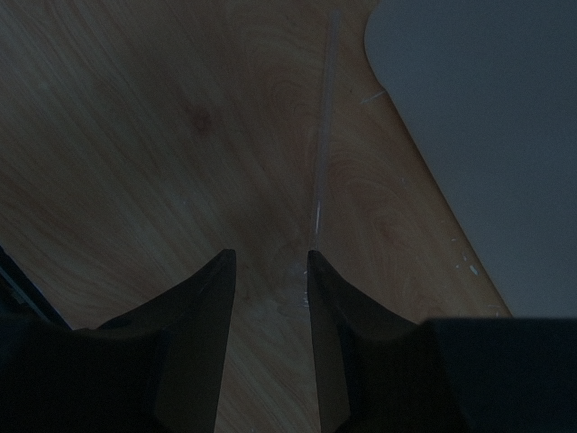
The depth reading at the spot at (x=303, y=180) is 202 millimeters.
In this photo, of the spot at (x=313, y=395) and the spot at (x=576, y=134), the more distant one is the spot at (x=576, y=134).
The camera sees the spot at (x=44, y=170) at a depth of 171 millimeters.
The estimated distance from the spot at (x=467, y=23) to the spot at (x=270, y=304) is 215 millimeters.
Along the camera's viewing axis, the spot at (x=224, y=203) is 192 millimeters out.
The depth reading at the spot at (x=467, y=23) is 222 millimeters.
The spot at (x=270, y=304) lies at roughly 201 millimeters from the camera.
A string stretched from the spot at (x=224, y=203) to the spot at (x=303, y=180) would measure 46 millimeters.
